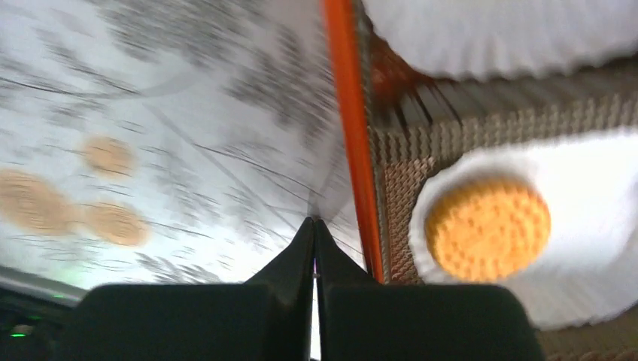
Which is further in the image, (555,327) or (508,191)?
(555,327)

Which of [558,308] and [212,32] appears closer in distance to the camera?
[212,32]

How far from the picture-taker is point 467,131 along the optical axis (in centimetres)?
11.1

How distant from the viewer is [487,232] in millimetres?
128

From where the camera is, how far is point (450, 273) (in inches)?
5.47

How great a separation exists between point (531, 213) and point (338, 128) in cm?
8.2

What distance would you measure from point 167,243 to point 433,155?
0.132m

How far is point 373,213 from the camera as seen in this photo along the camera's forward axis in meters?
0.132

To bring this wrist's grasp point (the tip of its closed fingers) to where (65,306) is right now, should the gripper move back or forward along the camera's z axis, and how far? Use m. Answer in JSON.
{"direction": "forward", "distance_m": 0.044}

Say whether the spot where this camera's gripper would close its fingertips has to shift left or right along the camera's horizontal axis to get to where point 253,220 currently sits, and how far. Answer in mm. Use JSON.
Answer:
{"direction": "left", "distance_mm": 29}

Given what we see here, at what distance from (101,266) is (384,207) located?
0.511ft

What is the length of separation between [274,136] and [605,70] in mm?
116

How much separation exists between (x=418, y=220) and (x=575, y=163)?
0.199 ft

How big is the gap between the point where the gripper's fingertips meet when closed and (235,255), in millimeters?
46

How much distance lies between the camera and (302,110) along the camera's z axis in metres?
0.121

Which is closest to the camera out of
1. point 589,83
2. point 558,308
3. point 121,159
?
point 589,83

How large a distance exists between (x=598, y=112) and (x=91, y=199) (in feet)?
0.677

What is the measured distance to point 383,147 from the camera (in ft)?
0.382

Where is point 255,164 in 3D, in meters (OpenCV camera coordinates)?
(-0.027, -0.008, 0.134)

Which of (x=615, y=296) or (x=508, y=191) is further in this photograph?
(x=615, y=296)

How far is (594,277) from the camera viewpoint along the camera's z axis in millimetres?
151

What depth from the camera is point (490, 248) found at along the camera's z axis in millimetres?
132

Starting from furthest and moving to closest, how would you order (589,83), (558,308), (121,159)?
(558,308) → (121,159) → (589,83)

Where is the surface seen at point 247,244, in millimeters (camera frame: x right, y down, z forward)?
(-36, 29, 158)

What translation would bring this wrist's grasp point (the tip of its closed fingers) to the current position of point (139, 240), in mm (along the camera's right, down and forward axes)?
(-89, 10, 12)

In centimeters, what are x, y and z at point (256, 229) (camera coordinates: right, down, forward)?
(-3.1, 2.2, 15.3)

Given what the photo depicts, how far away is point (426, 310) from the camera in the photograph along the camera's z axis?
3.2 cm
